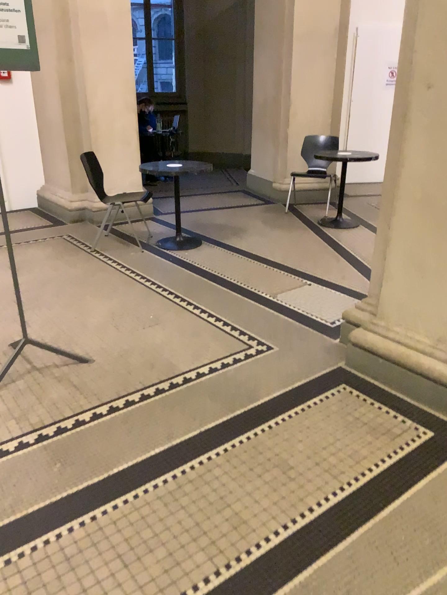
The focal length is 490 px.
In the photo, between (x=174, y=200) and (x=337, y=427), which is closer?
(x=337, y=427)

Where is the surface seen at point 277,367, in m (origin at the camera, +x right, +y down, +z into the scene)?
(0.28, 0.40, 2.58)

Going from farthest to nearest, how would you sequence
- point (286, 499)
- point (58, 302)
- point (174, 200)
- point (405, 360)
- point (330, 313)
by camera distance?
point (174, 200) > point (58, 302) > point (330, 313) > point (405, 360) > point (286, 499)

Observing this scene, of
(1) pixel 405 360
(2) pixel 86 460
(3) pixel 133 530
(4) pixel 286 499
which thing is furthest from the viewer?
(1) pixel 405 360

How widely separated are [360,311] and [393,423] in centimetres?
66

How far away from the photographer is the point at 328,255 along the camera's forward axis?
13.8ft

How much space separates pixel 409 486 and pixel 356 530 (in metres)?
0.31

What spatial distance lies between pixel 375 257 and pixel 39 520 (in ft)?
6.29

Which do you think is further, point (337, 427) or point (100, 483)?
point (337, 427)

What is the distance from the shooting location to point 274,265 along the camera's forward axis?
13.1 ft

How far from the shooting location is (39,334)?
2.89 meters

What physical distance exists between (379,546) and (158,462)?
83 centimetres

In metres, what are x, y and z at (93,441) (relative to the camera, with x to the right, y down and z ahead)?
(-0.53, 0.62, 2.03)

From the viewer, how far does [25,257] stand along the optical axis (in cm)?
420

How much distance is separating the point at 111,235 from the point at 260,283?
1.86 metres

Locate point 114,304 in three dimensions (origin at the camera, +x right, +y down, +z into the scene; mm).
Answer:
(-729, 91, 3322)

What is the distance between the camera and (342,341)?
2697mm

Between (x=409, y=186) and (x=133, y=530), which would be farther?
(x=409, y=186)

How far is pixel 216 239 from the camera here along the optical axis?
4.70 meters

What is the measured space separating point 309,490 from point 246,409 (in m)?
0.54

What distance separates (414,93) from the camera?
2033 mm

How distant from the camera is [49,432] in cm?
207

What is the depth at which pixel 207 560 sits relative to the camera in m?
1.52
